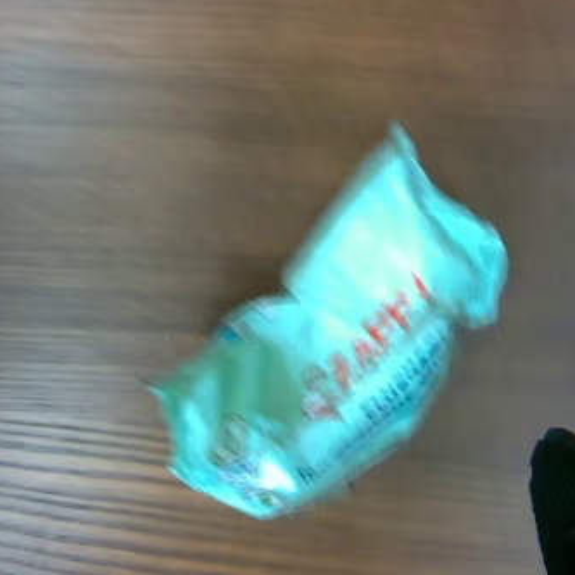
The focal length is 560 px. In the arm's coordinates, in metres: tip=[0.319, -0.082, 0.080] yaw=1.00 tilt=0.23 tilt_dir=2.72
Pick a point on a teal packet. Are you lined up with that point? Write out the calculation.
Teal packet: at (301, 396)
Where the gripper would land: (250, 341)
Offset right in the image ≈ 0.013 m
Offset up in the image ≈ -0.012 m
Image right, in the arm's axes = (cos(yaw), sin(yaw)) = (cos(1.00), sin(1.00)) = (0.540, 0.841)
Image up, in the arm's axes = (-sin(yaw), cos(yaw)) = (-0.841, 0.540)
Move = offset right · image right + offset up · image up = 0.013 · (0.540, 0.841) + (-0.012) · (-0.841, 0.540) = (0.017, 0.004) m
Target = tip + move = (0.319, -0.082) + (0.017, 0.004) = (0.336, -0.078) m
Distance to move = √(0.017² + 0.004²) = 0.017 m
Lined up (within 0.02 m)? 0.017 < 0.02, so yes
